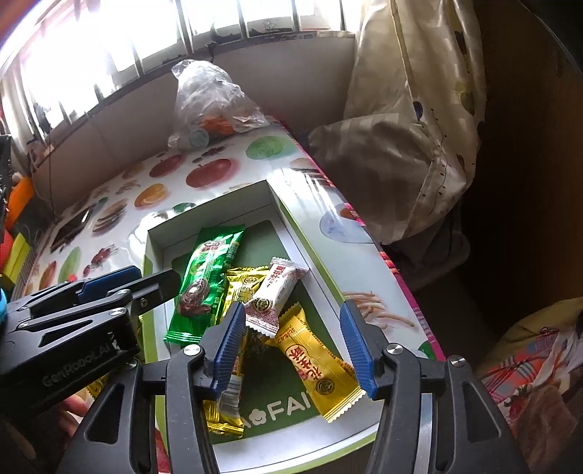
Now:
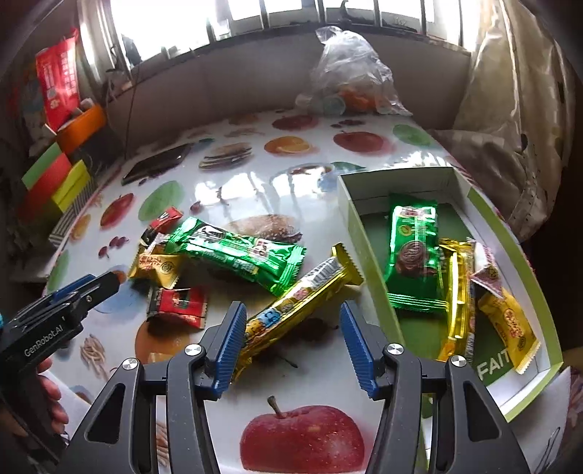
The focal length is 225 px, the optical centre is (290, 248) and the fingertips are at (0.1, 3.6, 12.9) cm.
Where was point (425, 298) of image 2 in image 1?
[200, 335]
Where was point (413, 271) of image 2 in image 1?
[190, 311]
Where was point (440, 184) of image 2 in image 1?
[259, 201]
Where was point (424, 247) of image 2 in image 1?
[206, 283]
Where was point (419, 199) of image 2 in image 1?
[227, 228]
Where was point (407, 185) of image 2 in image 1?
[217, 216]
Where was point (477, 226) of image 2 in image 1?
[295, 239]
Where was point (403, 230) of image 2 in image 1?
[193, 269]
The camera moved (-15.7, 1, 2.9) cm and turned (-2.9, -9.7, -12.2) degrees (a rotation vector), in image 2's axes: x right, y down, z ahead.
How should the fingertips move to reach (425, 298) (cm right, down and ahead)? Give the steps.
In image 1: (200, 335)
Lens distortion: too large to triangulate
Estimated depth ≈ 14.4 cm
Right of the camera ≈ 10.1 cm
Down from the camera ≈ 3.8 cm
Offset = (right, down, depth) - fingertips = (10.1, 3.8, 14.4) - (0.1, 3.6, 12.9) = (10.0, 0.2, 1.5) cm
If I closed now, would that point be between the fingertips? no
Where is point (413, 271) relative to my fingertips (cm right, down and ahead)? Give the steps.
In image 1: (190, 311)
Lens distortion: too large to triangulate
Estimated depth ≈ 15.4 cm
Right of the camera ≈ 9.5 cm
Down from the camera ≈ 1.8 cm
Offset = (right, down, depth) - fingertips = (9.5, 1.8, 15.4) - (0.1, 3.6, 12.9) = (9.4, -1.8, 2.5) cm
If I closed now, would that point be between the fingertips? no
